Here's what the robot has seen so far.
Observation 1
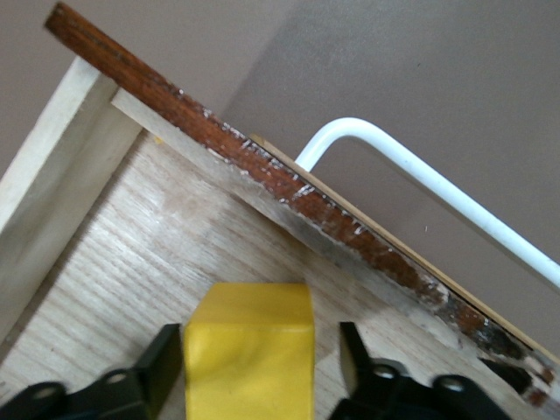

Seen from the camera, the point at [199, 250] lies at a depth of 17 centimeters.
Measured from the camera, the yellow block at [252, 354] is 12 centimeters away.
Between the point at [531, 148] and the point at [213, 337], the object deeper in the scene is the point at [531, 148].
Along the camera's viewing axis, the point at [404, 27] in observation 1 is 25 centimeters out.
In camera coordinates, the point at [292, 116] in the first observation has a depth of 27 centimeters.
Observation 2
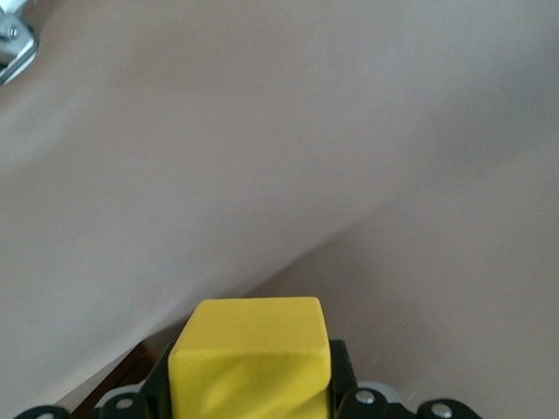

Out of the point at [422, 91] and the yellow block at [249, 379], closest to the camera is the yellow block at [249, 379].
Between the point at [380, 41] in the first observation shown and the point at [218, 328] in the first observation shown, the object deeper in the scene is the point at [380, 41] in the first observation shown.
